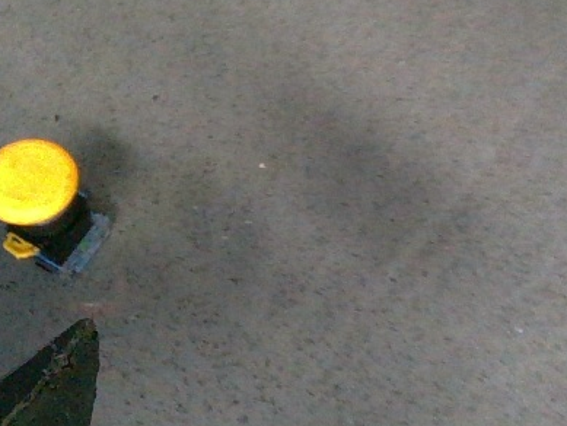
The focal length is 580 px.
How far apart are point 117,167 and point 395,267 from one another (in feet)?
0.49

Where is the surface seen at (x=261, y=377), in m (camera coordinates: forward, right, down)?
(0.262, -0.010, 0.074)

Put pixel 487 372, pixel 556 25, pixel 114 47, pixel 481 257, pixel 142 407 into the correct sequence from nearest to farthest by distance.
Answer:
pixel 142 407 → pixel 487 372 → pixel 481 257 → pixel 114 47 → pixel 556 25

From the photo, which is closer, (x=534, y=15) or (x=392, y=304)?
(x=392, y=304)

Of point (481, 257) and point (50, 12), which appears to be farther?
point (50, 12)

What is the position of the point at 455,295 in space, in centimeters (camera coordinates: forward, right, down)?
(28.7, 8.6, 4.1)

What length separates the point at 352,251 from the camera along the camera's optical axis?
0.955ft

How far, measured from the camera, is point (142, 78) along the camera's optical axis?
319 mm

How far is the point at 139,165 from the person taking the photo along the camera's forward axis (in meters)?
0.30

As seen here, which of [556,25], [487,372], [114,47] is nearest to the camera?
[487,372]

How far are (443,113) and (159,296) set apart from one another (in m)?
0.19

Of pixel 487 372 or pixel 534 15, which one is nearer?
pixel 487 372

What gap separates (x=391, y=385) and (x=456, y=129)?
0.15 metres

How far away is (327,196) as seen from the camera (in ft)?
0.99

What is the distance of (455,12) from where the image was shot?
365 mm

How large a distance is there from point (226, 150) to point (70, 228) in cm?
9.2

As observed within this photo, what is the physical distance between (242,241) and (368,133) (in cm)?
9.4

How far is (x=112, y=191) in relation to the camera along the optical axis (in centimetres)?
29.0

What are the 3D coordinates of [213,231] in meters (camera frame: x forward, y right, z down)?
(0.288, -0.034, 0.009)

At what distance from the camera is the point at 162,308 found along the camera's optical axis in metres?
0.27

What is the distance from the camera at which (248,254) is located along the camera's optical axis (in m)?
0.28

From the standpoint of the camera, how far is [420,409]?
0.26 meters

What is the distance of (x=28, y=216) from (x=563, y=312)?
251 mm
